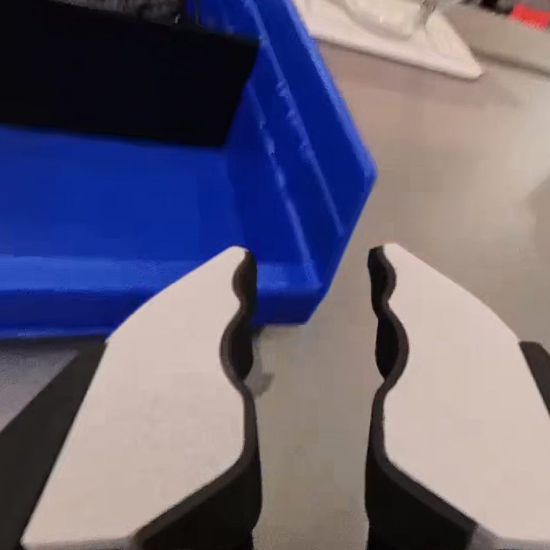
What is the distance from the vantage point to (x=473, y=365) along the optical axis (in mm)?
84

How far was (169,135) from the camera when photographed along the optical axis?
0.311 m

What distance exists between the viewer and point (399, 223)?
33.7cm

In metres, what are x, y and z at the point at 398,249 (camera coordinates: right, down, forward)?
(0.031, -0.006, 0.120)

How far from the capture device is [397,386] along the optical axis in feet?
0.267

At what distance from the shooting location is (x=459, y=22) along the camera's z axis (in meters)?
0.659

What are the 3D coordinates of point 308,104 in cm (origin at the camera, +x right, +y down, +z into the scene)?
(1.7, -7.5, 22.8)

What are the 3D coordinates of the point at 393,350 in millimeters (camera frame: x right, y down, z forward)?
(24, 15, 95)

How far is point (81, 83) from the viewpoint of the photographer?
27.7 cm

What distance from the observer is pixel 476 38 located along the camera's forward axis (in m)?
0.634

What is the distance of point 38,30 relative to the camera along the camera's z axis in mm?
253

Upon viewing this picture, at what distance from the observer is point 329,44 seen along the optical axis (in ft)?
1.615
